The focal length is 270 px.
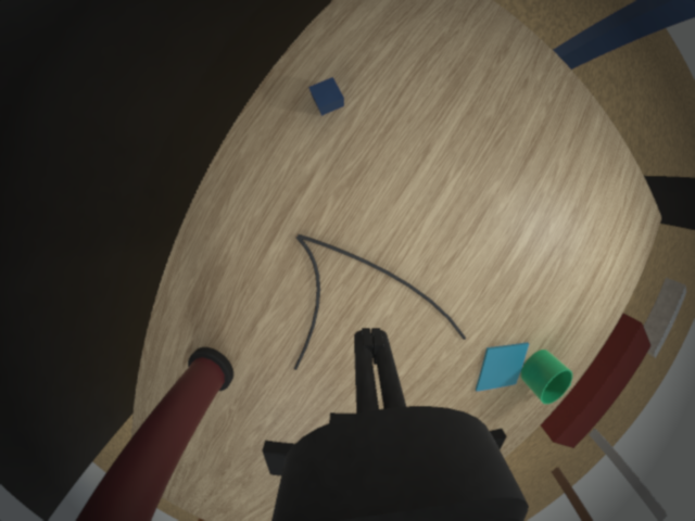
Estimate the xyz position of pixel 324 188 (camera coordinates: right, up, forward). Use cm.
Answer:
(-3.3, 10.1, 36.6)

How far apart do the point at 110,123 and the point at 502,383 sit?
820 mm

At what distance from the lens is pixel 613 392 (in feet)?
2.858

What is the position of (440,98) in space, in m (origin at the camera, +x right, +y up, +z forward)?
(0.138, 0.241, 0.335)

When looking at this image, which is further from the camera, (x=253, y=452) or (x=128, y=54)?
(x=253, y=452)

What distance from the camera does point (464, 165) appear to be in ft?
1.173

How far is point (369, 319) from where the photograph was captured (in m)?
0.408

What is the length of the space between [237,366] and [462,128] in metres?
0.540

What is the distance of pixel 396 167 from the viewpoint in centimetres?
36.0

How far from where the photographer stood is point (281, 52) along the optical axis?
559mm

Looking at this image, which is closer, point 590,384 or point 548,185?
point 548,185

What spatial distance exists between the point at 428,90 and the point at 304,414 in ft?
1.945

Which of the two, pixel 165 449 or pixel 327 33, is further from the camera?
pixel 327 33

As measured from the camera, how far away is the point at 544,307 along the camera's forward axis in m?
0.408

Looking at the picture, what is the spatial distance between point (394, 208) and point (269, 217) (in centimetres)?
17.9

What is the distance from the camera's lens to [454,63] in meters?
0.320

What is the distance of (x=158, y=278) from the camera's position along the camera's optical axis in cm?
68.4
